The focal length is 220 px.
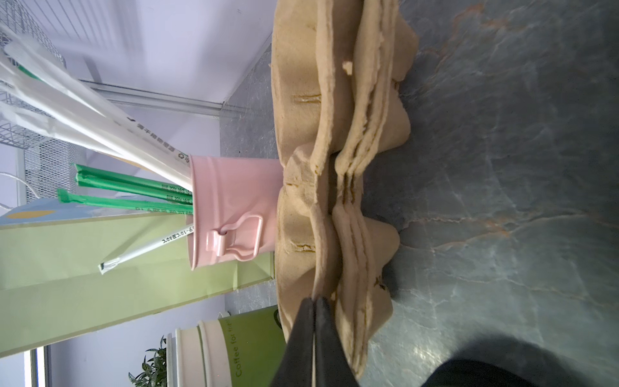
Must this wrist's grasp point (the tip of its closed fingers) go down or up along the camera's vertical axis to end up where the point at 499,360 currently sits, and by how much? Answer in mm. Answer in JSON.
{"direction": "down", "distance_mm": 28}

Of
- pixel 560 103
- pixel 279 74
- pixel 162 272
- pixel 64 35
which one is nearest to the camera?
pixel 560 103

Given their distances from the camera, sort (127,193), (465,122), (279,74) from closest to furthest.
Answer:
1. (465,122)
2. (279,74)
3. (127,193)

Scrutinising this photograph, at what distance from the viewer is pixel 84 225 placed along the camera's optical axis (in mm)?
213

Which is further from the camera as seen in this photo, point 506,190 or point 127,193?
point 127,193

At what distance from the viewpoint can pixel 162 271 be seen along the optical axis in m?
0.25

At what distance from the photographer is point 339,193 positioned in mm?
108

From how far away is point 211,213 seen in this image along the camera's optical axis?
0.15 meters

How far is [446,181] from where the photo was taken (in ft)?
0.40

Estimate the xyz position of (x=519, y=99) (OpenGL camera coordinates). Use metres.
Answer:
(0.091, 0.036, -0.096)

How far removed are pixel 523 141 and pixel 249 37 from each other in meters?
0.39

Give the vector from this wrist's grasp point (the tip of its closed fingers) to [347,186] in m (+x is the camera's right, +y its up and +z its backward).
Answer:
(0.018, 0.050, -0.014)

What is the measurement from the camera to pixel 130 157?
135mm

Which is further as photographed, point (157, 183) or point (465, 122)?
point (157, 183)

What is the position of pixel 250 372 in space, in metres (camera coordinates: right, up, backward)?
(-0.050, -0.138, -0.172)

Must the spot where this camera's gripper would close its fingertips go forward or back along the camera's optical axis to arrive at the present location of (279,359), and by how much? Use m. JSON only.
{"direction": "back", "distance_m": 0.030}

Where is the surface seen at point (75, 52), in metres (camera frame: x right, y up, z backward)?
(-0.442, 0.231, -0.401)

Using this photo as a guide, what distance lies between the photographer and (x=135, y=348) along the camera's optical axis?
57.3 cm

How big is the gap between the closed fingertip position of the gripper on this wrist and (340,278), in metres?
0.02

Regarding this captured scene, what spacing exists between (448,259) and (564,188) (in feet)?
0.19

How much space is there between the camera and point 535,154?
0.09 metres

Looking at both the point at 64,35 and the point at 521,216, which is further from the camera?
the point at 64,35

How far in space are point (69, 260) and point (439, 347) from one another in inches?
12.60

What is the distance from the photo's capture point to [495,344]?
10.6 cm

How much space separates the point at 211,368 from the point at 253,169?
0.14m

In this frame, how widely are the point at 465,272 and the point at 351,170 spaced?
0.08 metres

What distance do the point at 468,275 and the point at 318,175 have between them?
94 mm
